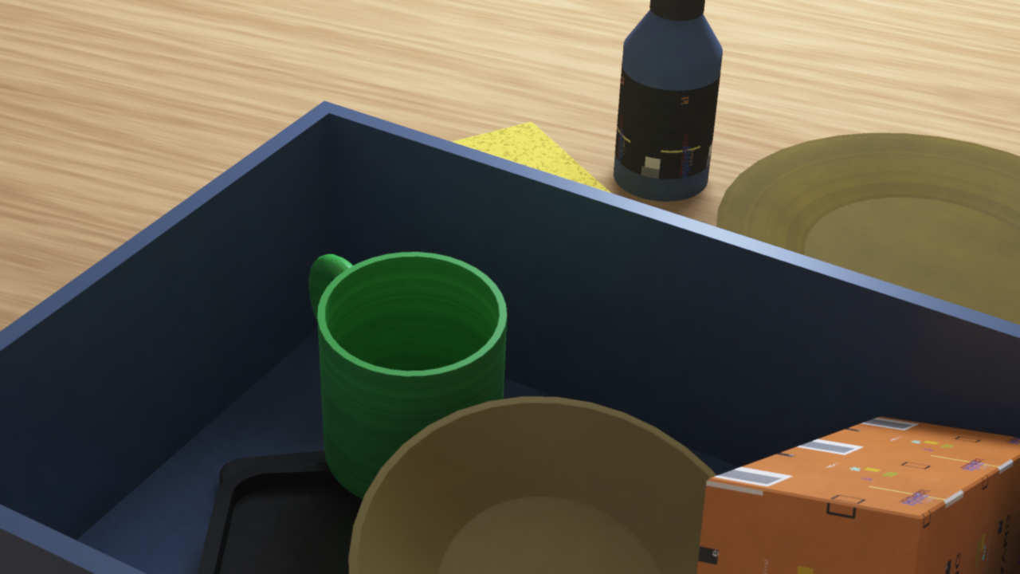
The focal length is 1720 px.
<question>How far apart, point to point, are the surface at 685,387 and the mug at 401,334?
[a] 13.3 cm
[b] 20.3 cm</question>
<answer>a</answer>
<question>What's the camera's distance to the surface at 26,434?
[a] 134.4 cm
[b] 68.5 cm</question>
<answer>b</answer>
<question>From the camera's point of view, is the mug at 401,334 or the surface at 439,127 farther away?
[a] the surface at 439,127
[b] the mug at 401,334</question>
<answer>a</answer>
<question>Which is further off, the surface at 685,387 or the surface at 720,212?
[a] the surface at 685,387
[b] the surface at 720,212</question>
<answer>b</answer>
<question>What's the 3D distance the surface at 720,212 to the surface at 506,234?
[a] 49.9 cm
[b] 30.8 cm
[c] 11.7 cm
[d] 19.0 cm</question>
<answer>d</answer>
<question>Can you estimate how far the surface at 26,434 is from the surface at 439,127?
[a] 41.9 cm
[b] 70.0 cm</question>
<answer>a</answer>
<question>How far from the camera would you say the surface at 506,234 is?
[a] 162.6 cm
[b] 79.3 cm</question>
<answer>b</answer>
